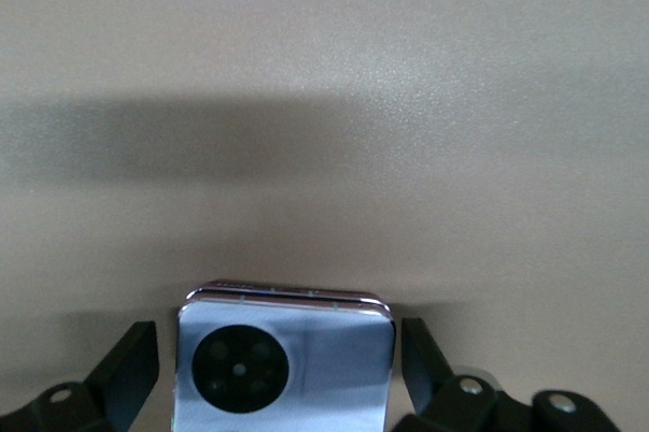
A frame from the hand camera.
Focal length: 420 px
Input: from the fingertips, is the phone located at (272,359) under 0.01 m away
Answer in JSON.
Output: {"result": false}
